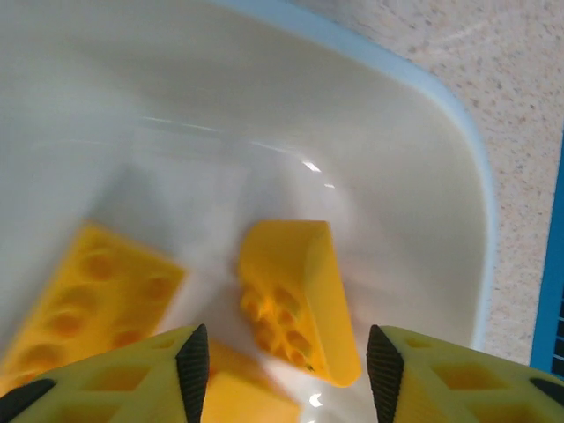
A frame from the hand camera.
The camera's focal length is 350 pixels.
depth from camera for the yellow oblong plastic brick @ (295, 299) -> Roughly 11.0 centimetres.
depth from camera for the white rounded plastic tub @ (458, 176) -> Roughly 10.6 centimetres.
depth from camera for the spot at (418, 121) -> Roughly 9.8 centimetres.
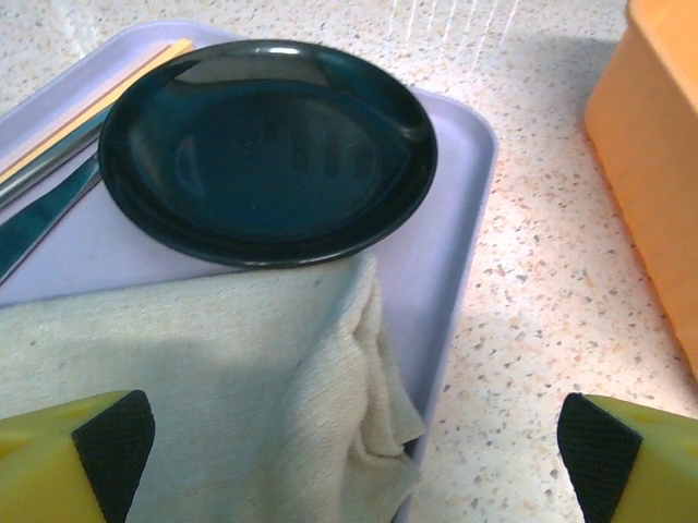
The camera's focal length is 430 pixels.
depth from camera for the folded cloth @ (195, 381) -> Roughly 12.7 centimetres.
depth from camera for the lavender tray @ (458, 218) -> Roughly 19.8 centimetres.
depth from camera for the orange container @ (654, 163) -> Roughly 18.5 centimetres.
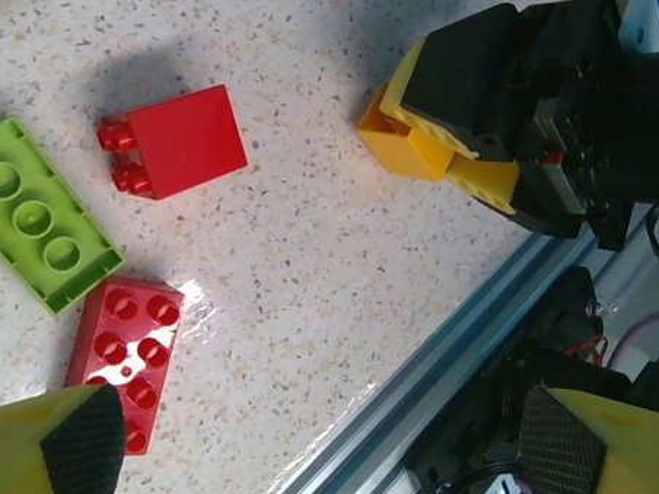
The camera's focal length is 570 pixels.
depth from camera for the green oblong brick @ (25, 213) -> Roughly 18.9 centimetres.
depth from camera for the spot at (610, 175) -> Roughly 20.6 centimetres.
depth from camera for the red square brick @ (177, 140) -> Roughly 19.5 centimetres.
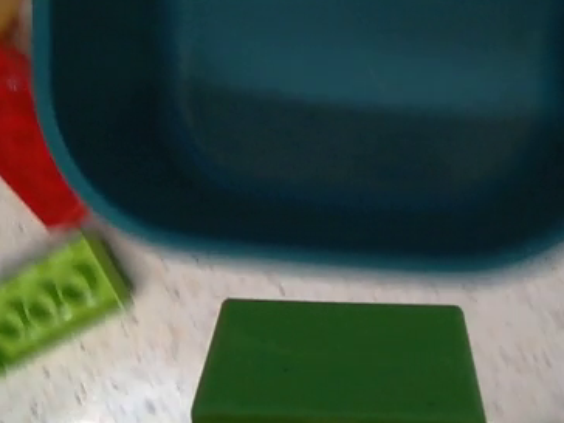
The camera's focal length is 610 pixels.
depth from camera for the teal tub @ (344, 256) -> Roughly 15.9 centimetres.
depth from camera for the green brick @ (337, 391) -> Roughly 6.6 centimetres.
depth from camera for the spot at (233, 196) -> Roughly 22.0 centimetres.
